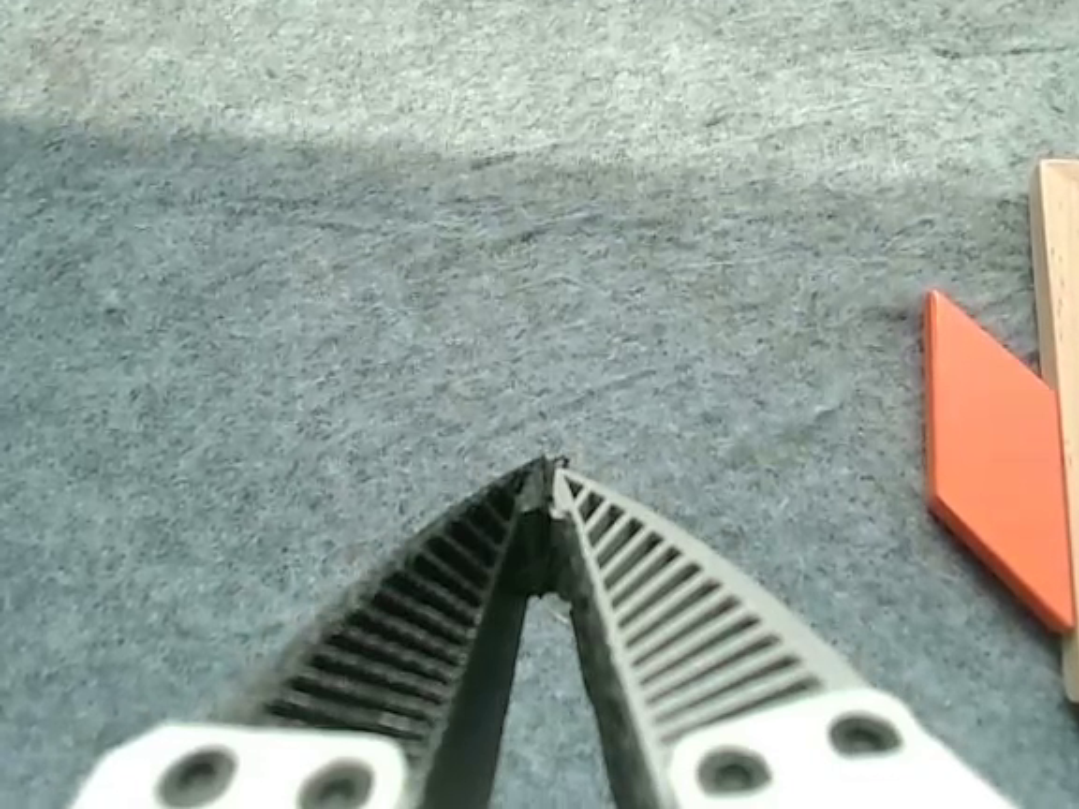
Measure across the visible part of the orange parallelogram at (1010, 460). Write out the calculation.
Physical size ≈ 2.6 cm
Edges: (926, 467), (1061, 456)
Size in the image = √((1061 − 926)² + (467 − 456)²) = 135 px
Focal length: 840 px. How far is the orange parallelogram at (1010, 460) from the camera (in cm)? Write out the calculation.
Distance from the camera = focal length × physical size / size in the image = 840 × 2.6 / 135 = 16.2 cm
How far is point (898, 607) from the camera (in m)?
0.172
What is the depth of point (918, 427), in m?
0.186
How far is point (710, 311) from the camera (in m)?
0.202
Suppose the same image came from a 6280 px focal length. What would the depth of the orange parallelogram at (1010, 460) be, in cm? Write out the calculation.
Distance from the camera = focal length × physical size / size in the image = 6280 × 2.6 / 135 = 120.9 cm
